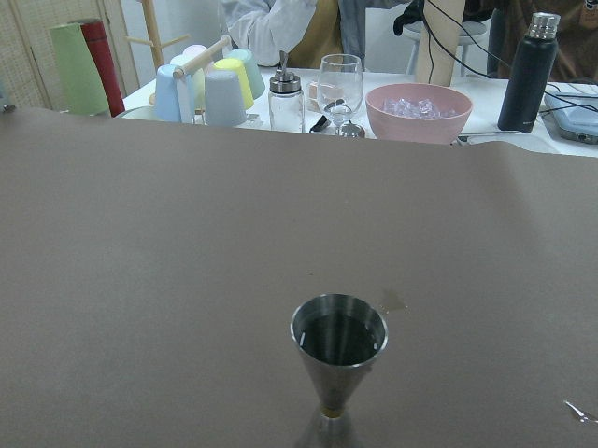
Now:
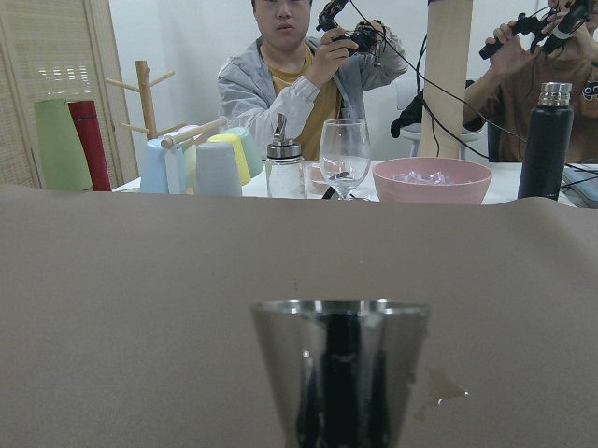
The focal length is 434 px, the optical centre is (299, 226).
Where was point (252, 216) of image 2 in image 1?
[258, 151]
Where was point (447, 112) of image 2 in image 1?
[444, 30]
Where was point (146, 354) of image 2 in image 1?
[190, 275]
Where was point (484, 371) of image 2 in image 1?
[421, 294]
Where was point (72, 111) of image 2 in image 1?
[85, 34]
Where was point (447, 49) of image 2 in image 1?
out of view
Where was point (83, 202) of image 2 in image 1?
[107, 131]
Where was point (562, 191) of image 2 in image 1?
[540, 116]
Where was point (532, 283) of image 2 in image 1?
[473, 225]
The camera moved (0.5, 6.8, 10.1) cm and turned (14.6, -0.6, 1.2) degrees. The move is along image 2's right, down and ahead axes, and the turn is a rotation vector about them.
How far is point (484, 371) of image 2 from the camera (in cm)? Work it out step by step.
In image 1: (421, 294)
Lens distortion: small
With the camera's turn undone = (421, 294) rotated by (-14.6, 0.6, -1.2) degrees = (438, 412)
Disparity in x = 438 - 484 = -46 px
Pixels from centre = 438 - 299 = 139 px
Depth = (focal length * move right - pixels from centre * move ahead) / disparity = (434 * 0.5 - 139 * 10.1) / (-46) = (217 - 1403.9) / (-46) = -1186.9 / (-46) = 25.8 cm
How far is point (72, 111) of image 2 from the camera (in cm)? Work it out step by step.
In image 1: (85, 34)
Lens distortion: small
With the camera's turn undone = (85, 34) rotated by (-14.6, 0.6, -1.2) degrees = (103, 160)
Disparity in y = 160 - 111 = 49 px
Pixels from centre = 160 - 226 = -66 px
Depth = (focal length * move down - pixels from centre * move ahead) / disparity = (434 * 6.8 - (-66) * 10.1) / 49 = (2951.2 - (-666.6)) / 49 = 3617.8 / 49 = 73.8 cm
